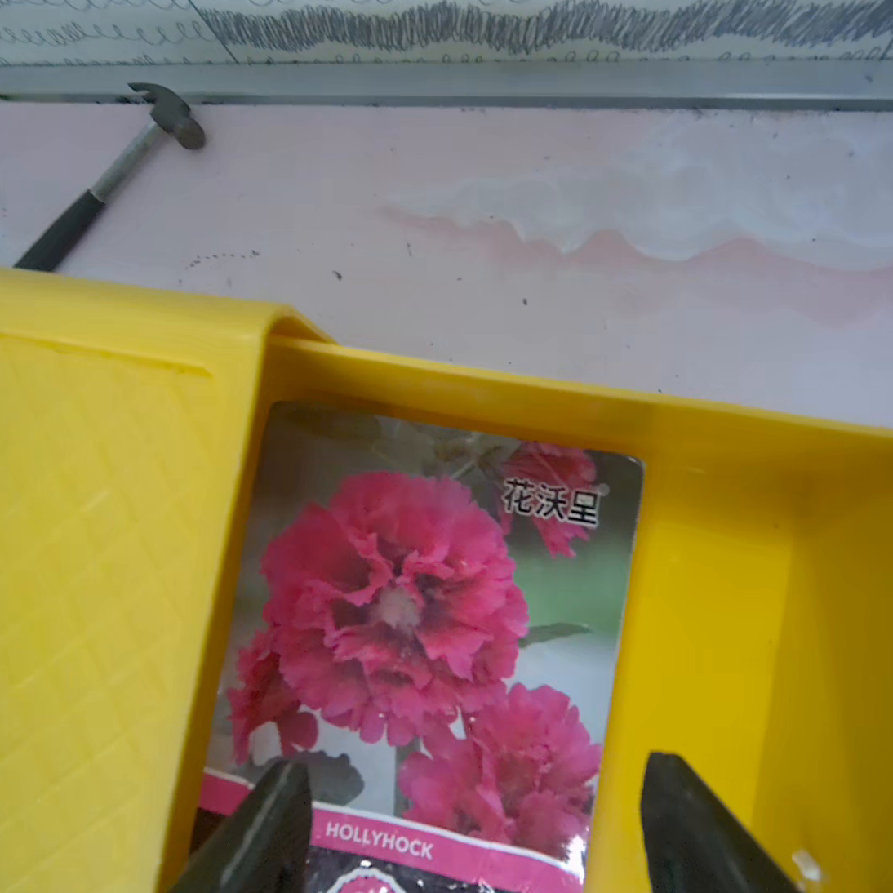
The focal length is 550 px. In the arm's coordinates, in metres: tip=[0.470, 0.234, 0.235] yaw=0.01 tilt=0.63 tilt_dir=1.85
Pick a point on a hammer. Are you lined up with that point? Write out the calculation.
Hammer: pixel (171, 109)
Where the gripper would land if it went straight down: (513, 704)
Gap right in the image ≈ -0.247 m
Gap up in the image ≈ 0.313 m
Image right, in the arm's axes = (cos(yaw), sin(yaw)) = (cos(0.01), sin(0.01)) = (1.000, 0.010)
Image up, in the arm's axes = (-sin(yaw), cos(yaw)) = (-0.010, 1.000)
Move = gap right × image right + gap up × image up = -0.247 × (1.000, 0.010) + 0.313 × (-0.010, 1.000) = (-0.250, 0.311) m
New position = tip + move = (0.470, 0.234) + (-0.250, 0.311) = (0.220, 0.545) m
Distance to move = √((-0.250)² + 0.311²) = 0.399 m
Lined up (within 0.02 m)? 0.399 ≥ 0.02, so no
